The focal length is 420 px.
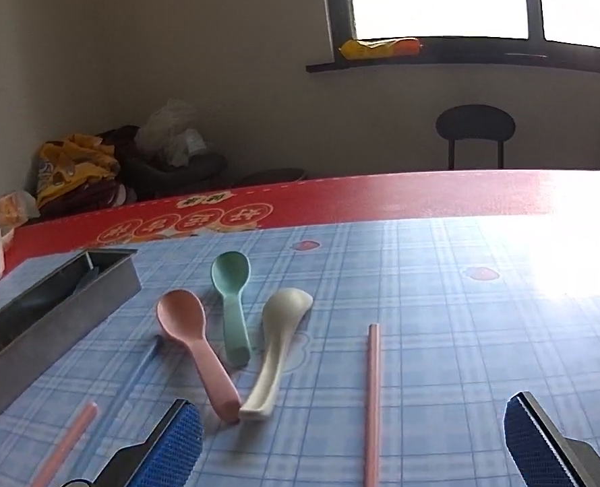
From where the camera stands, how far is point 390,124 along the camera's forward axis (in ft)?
4.206

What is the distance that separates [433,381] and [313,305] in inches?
4.87

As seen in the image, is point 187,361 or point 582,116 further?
point 582,116

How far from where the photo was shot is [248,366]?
0.863 ft

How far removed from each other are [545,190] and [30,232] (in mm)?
952

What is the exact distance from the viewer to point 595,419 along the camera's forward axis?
163mm

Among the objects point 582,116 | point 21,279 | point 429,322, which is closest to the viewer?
point 429,322

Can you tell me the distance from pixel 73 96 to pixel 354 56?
0.946 metres

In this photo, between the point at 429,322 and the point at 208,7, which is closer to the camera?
the point at 429,322

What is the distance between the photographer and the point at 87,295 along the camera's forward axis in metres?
0.336

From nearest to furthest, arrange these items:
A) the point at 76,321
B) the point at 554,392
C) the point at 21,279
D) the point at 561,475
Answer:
1. the point at 561,475
2. the point at 554,392
3. the point at 76,321
4. the point at 21,279

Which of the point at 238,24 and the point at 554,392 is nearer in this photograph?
the point at 554,392

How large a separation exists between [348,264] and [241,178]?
3.666 ft

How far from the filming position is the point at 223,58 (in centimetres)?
130.0

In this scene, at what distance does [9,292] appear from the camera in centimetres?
47.9

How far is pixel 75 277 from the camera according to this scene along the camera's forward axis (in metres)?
0.411

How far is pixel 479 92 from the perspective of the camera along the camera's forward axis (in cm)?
118.4

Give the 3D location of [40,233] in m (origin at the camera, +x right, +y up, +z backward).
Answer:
(-0.530, 0.037, -0.731)

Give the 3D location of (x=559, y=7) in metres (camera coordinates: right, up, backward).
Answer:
(0.884, 0.894, -1.110)

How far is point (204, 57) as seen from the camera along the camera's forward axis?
1.310m

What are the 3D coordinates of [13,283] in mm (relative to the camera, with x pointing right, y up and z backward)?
(-423, -43, -504)

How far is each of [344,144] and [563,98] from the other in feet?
2.496

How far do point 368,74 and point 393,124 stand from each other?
18.4 centimetres
